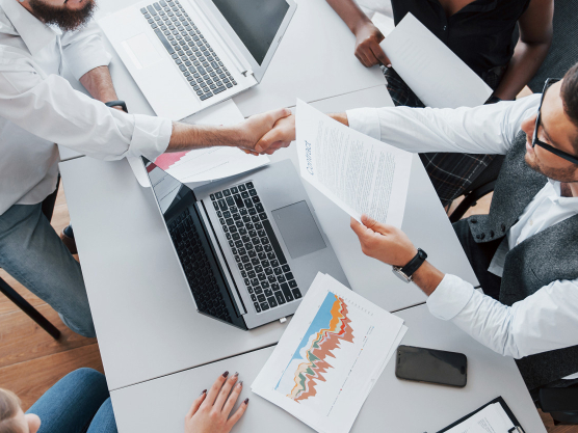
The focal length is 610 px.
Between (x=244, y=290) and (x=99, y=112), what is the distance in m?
0.53

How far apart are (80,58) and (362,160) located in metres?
0.84

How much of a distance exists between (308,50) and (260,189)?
510mm

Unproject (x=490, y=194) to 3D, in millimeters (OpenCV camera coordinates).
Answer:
(813, -91, 2509)

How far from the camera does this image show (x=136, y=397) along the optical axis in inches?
52.1

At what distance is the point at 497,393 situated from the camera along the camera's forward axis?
1.38 m

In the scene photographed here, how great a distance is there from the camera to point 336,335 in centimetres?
140

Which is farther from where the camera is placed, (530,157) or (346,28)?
(346,28)

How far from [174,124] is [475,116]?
0.77 metres

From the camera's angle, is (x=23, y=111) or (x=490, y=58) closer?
(x=23, y=111)

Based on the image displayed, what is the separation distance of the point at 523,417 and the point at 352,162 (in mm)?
667

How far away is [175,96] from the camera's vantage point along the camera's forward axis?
1651 millimetres

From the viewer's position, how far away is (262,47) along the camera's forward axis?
1608 mm

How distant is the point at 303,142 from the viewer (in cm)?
132

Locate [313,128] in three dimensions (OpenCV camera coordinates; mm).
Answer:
(54, -199, 1363)

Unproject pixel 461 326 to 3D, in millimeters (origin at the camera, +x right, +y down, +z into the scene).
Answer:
(381, 244, 1383)

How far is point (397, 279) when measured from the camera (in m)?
1.49

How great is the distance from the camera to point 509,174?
1575mm

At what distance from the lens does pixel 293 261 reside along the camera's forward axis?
1.46 m

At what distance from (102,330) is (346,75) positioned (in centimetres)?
97

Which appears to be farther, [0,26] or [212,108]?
[212,108]
